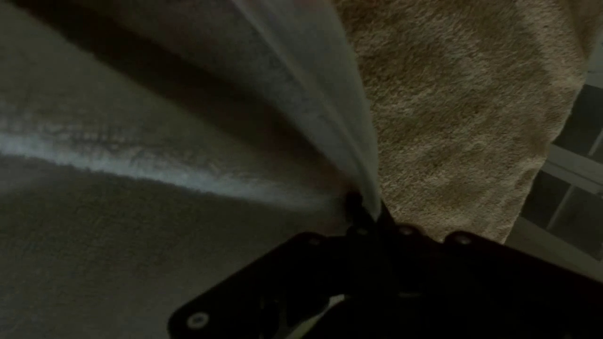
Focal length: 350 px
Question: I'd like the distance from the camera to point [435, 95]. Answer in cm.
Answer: 23.8 cm

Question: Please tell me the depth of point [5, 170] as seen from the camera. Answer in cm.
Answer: 11.9 cm

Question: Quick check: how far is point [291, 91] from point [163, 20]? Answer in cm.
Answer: 5.3 cm

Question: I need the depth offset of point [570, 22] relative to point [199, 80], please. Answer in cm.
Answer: 15.0 cm

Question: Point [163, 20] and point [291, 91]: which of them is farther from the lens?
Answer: point [291, 91]

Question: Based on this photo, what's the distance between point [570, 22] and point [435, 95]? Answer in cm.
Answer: 15.6 cm

